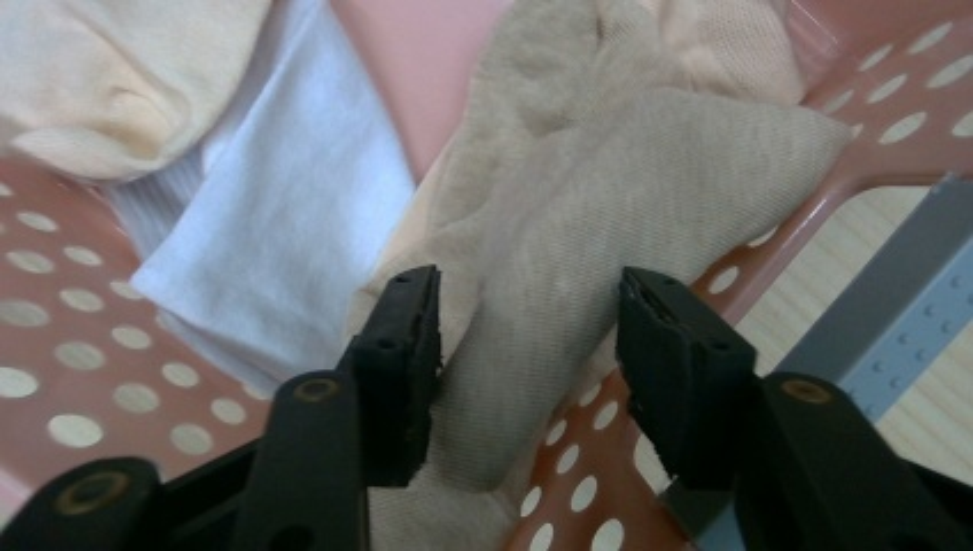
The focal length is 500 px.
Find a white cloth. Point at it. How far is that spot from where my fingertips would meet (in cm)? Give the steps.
Where the fingertips would meet: pixel (524, 313), depth: about 11.2 cm
White cloth: pixel (262, 262), depth: about 13.0 cm
Ahead = object depth - fingertip depth = 13.0 - 11.2 = 1.8 cm
Right of the fingertips: about -6.7 cm
Down from the fingertips: about -1.2 cm
Distance = sqrt(ahead^2 + right^2 + down^2) = sqrt(1.8^2 + (-6.7)^2 + (-1.2)^2) = 7.0 cm
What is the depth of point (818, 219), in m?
0.111
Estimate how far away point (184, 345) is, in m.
0.133
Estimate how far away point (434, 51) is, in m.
0.151
